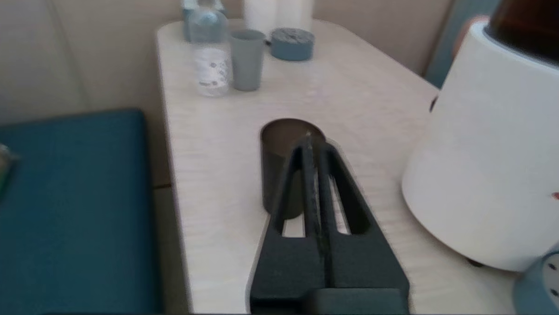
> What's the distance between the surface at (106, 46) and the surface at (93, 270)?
73.3 cm.
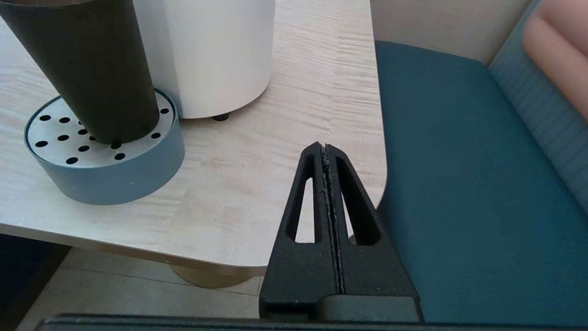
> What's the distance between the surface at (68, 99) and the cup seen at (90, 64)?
4.2 cm.
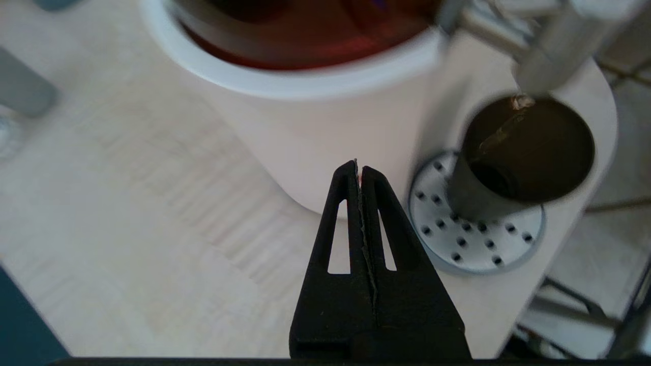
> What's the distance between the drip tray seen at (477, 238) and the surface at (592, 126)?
20.5 cm.
